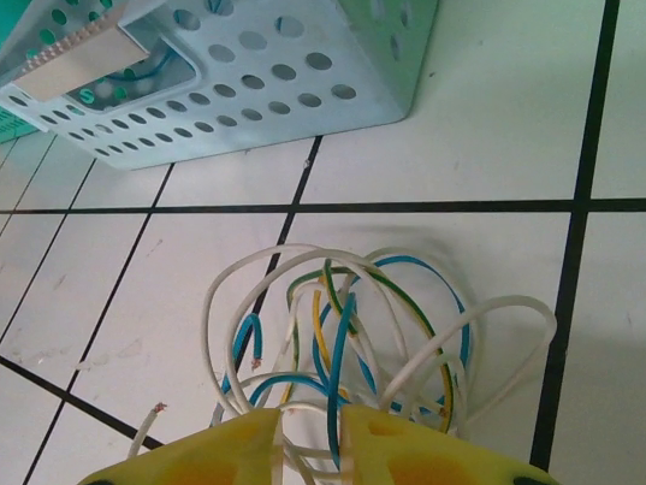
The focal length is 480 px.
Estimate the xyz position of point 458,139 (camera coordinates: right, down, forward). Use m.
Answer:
(0.044, -0.034, 0.159)

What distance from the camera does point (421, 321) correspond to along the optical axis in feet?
0.430

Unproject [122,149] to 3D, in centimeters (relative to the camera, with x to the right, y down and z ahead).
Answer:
(-10.7, -4.9, 24.9)

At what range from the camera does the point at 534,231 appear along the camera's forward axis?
0.131m

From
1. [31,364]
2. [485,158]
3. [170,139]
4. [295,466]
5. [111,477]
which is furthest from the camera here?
[31,364]

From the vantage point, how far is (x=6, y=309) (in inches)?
11.56

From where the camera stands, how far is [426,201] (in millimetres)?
155

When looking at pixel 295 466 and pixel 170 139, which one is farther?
pixel 170 139

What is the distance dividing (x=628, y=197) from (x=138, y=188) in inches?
9.19

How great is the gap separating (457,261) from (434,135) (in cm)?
5.0

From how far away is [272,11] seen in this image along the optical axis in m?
0.135

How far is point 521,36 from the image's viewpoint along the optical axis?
0.165m

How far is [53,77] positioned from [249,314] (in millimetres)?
116

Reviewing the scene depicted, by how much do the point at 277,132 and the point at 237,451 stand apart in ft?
0.491

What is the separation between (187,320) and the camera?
0.192m

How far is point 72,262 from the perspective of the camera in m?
0.271

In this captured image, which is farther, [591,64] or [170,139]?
[170,139]

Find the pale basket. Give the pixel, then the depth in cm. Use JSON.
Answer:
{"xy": [274, 71], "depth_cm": 16.1}
